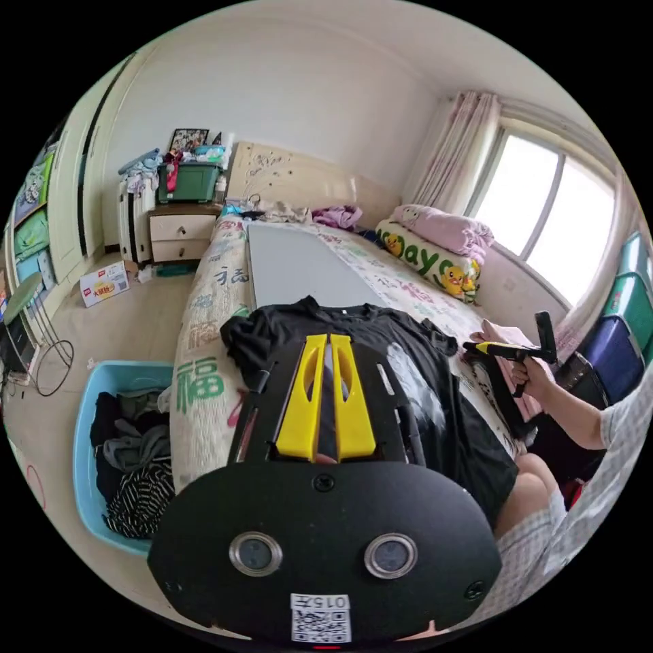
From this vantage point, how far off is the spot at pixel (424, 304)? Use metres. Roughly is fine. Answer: That's 0.83 metres.
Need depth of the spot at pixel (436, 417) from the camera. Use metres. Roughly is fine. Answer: About 0.34 metres.
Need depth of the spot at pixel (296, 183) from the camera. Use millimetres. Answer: The camera is 1445 millimetres from the spot at pixel (296, 183).
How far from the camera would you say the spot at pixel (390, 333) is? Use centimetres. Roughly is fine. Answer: The depth is 51 centimetres.
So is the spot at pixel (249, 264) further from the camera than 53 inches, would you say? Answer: no
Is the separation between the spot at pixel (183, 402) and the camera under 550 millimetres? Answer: yes
